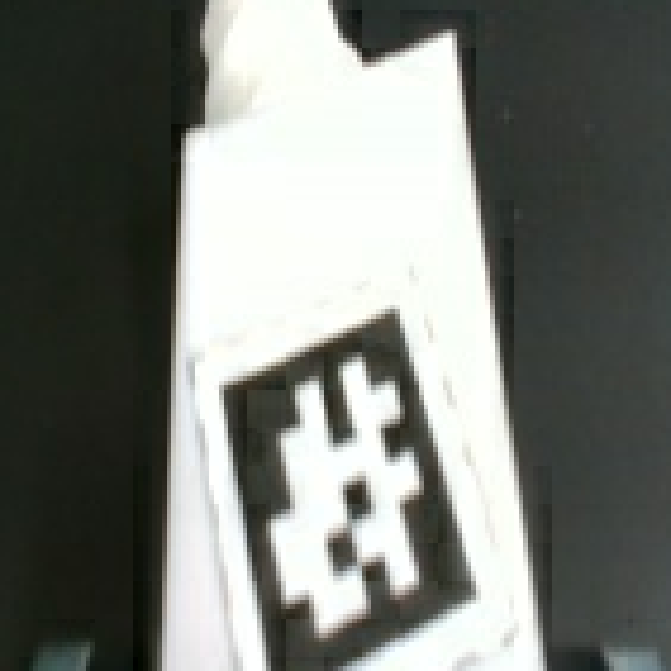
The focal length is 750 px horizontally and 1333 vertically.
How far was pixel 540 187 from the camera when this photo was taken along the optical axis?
0.136 m

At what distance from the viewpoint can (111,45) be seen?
0.143 m

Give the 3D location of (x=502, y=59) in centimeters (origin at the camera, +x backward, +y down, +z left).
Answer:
(-14.6, -3.0, -3.2)

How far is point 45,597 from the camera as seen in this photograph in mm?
105

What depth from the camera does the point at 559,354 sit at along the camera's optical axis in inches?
4.87

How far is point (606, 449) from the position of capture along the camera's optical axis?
0.388 ft

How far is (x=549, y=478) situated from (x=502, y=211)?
30mm

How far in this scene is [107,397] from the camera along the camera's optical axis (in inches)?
4.59

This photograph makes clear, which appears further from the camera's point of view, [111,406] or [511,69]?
[511,69]

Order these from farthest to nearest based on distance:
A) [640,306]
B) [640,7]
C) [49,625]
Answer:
[640,7]
[640,306]
[49,625]

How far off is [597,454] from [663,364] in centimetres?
1.6

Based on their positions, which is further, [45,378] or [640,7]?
[640,7]

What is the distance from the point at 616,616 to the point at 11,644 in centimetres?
8.4

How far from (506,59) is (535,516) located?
55 mm

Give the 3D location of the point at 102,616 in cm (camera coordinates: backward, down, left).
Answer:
(-10.4, 2.2, 3.3)

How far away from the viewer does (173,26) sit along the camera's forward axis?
14.5cm

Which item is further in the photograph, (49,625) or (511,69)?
(511,69)

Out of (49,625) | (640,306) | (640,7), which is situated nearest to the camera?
(49,625)

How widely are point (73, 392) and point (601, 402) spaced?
83 millimetres

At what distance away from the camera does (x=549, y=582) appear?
11.0 centimetres

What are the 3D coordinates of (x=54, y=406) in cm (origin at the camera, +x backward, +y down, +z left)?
(-11.5, 0.6, 4.4)

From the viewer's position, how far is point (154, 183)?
132 millimetres

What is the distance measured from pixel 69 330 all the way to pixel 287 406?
0.062 meters
